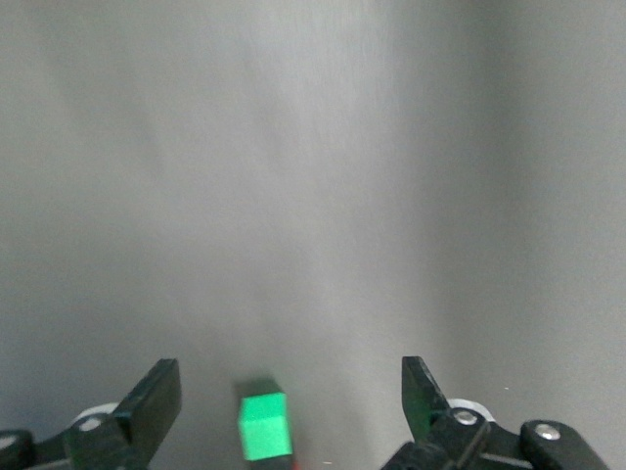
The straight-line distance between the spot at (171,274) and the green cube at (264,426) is 6 inches.
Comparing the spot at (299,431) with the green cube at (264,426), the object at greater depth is the spot at (299,431).
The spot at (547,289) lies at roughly 13 inches from the camera.
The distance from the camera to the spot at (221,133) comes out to 12 inches.
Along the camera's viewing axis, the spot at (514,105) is 12 inches out.
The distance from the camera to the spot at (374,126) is 12 inches.
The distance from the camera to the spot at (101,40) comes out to 11 inches.
